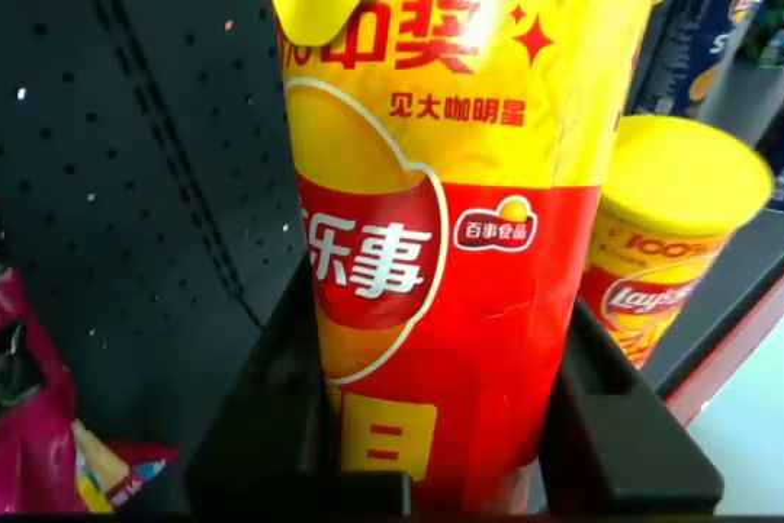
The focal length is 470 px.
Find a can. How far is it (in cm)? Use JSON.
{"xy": [688, 45], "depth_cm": 45.1}
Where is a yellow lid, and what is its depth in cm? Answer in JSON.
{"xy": [688, 179], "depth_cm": 19.1}
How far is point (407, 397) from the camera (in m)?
0.072
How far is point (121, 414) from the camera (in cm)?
34.2
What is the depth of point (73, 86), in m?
0.253
